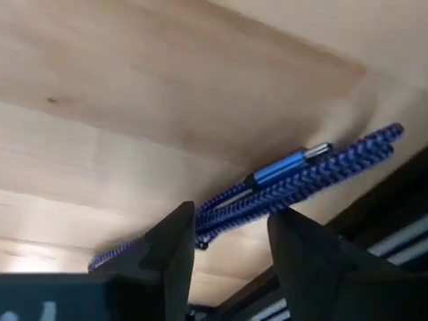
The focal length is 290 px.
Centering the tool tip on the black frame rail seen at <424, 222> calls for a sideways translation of 6 centimeters right.
